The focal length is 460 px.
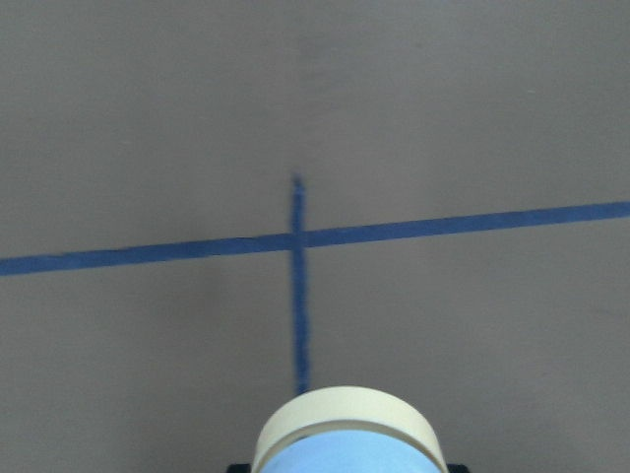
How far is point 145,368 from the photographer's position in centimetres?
26.7

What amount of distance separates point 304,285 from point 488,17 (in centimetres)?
20.0

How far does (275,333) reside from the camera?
0.901 ft

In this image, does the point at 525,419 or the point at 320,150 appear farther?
the point at 525,419

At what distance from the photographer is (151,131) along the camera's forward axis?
26.4cm

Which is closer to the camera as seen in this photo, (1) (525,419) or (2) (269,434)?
(2) (269,434)

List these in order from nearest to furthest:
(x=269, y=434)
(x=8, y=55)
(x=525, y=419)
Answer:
(x=269, y=434)
(x=8, y=55)
(x=525, y=419)

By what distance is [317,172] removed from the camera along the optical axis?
27.3cm

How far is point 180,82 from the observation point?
26.4cm

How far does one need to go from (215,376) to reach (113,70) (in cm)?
18.7

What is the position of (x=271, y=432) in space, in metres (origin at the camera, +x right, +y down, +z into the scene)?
(-0.014, 0.060, 0.143)

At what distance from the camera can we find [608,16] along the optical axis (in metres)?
0.29

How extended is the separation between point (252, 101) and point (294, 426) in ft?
0.63

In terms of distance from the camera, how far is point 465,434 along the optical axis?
290mm

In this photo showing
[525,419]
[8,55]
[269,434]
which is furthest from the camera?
[525,419]

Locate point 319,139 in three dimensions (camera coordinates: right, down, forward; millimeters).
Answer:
(2, -59, 273)

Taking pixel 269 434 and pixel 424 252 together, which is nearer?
pixel 269 434

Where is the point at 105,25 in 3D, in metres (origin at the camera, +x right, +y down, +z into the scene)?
(-0.119, -0.122, 0.260)

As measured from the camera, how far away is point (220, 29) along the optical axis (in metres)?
0.27

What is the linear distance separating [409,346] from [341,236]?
0.08m

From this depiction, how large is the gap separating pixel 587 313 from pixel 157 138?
290mm

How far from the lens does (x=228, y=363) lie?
0.891 feet

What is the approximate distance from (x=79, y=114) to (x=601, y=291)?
0.34 meters
